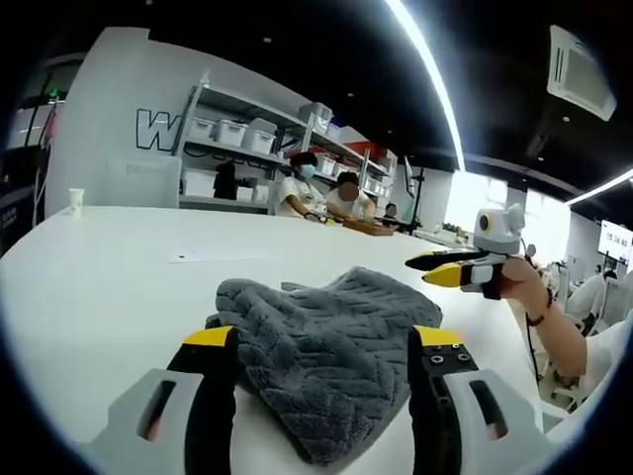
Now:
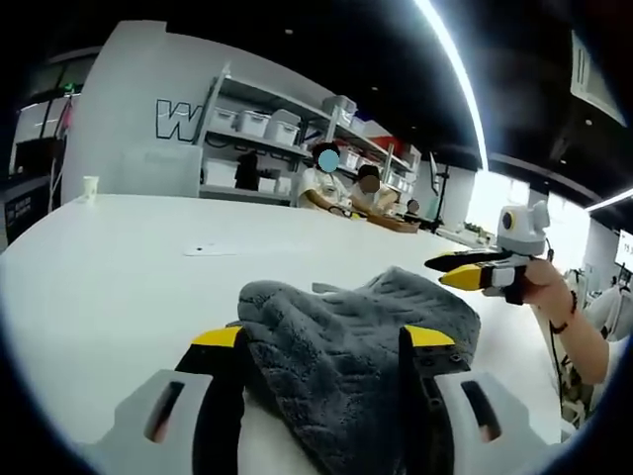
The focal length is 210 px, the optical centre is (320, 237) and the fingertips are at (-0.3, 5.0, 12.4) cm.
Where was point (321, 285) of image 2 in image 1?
[289, 284]
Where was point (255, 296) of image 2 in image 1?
[229, 290]
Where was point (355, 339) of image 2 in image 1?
[315, 326]
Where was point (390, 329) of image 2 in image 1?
[347, 318]
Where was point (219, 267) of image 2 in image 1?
[199, 272]
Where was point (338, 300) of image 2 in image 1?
[303, 295]
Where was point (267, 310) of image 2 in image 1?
[239, 301]
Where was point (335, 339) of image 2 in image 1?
[297, 326]
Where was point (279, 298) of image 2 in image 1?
[249, 292]
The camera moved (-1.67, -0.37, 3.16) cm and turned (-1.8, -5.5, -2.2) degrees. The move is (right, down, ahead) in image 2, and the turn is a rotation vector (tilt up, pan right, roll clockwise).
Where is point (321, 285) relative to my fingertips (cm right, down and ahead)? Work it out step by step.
Match in image 1: (289, 284)
Lens distortion: too large to triangulate
Depth by eye ≈ 22.6 cm
Right of the camera ≈ 0.2 cm
Down from the camera ≈ 5.3 cm
From the fingertips = (right, down, depth) - fingertips = (0.2, 5.3, 22.6) - (-0.3, 5.0, 12.4) = (0.5, 0.3, 10.2) cm
Would the fingertips close on that exact spot? no
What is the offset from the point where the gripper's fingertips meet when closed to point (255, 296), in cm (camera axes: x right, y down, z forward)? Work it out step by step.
Match in image 1: (229, 290)
Lens distortion: too large to triangulate
Depth by eye ≈ 13.6 cm
Right of the camera ≈ -4.5 cm
Down from the camera ≈ 4.1 cm
From the fingertips = (right, down, depth) - fingertips = (-4.5, 4.1, 13.6) - (-0.3, 5.0, 12.4) = (-4.2, -0.9, 1.2) cm
Would the fingertips close on that exact spot? maybe
